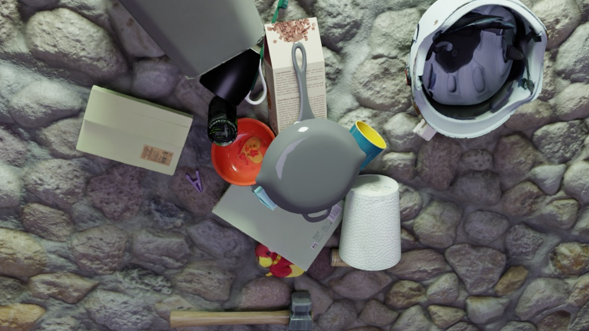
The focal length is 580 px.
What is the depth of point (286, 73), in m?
1.01
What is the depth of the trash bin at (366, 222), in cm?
119.1
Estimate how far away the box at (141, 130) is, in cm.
106.4
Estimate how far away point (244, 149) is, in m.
1.09
